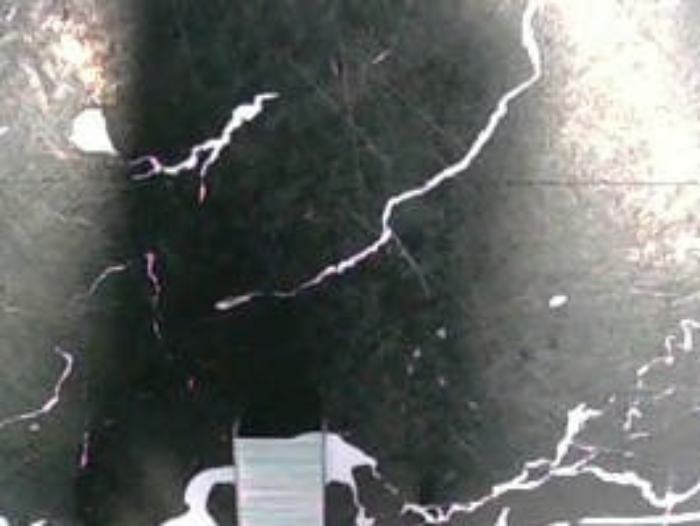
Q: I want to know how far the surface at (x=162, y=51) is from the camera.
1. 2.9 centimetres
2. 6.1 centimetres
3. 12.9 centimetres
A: 3.
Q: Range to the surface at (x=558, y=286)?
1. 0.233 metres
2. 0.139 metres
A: 2.
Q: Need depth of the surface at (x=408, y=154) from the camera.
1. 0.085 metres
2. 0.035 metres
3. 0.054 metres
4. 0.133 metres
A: 4.
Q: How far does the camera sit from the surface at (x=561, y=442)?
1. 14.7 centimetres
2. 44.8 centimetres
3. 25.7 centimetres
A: 1.
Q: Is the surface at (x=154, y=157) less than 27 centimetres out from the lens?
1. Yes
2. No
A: 1.
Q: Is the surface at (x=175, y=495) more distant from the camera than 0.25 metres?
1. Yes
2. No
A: 2.
